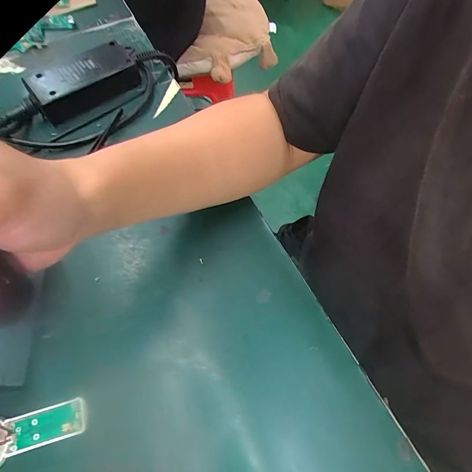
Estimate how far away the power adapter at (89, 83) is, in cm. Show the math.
Opposite edges: (37, 104), (133, 60)
True span ~ 12.2 cm
Span in the image = sqrt((133 - 37)**2 + (104 - 60)**2) = 106 px
Focal length ~ 320 px
Distance from the camera = focal length * true span / span in the image = 320 * 12.2 / 106 = 36.8 cm
